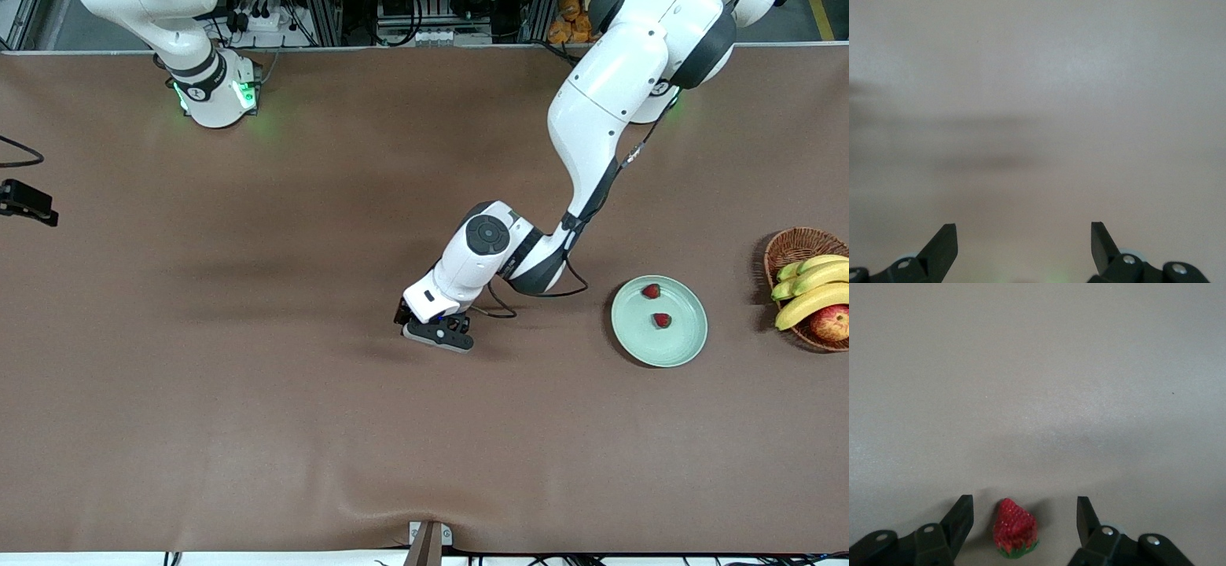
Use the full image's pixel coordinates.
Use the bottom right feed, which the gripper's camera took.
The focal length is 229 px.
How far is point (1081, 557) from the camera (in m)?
0.085
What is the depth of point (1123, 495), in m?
0.196
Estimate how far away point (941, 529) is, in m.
0.111
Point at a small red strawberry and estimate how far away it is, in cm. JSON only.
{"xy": [1015, 529], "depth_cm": 14.7}
